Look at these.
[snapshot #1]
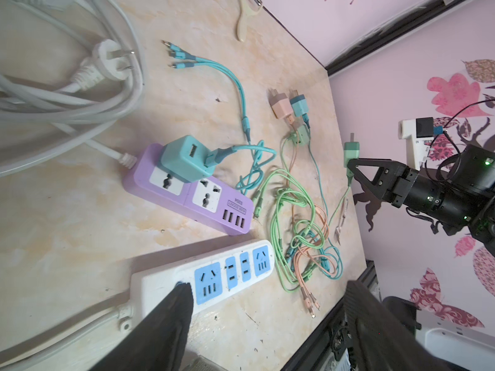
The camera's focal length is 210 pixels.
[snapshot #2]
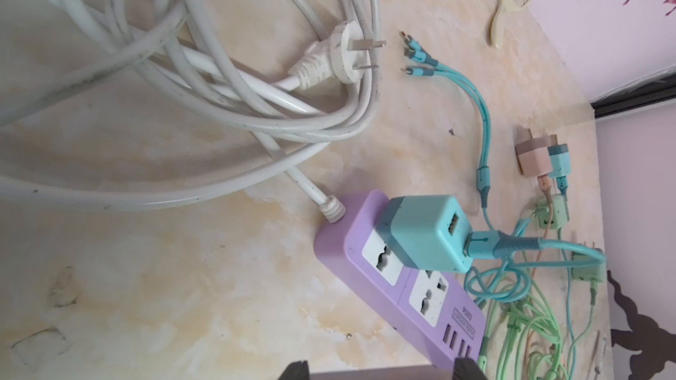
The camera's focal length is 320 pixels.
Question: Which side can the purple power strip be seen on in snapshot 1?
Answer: Left.

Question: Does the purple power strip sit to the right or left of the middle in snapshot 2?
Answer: Right.

